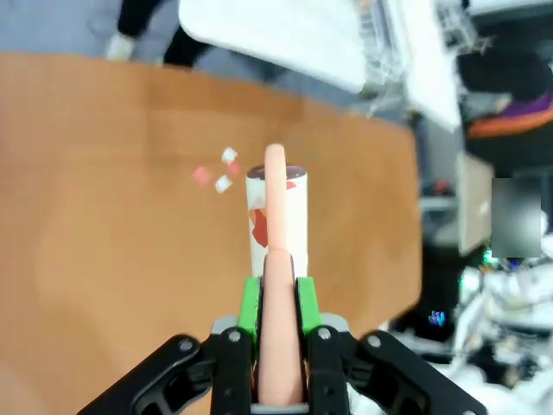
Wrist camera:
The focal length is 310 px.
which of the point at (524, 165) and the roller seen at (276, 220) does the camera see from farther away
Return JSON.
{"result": "point at (524, 165)"}
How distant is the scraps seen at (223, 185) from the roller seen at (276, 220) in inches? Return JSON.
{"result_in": 13.1}
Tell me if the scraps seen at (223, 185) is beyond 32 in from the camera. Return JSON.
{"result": false}
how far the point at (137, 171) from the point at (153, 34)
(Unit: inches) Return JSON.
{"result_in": 48.5}
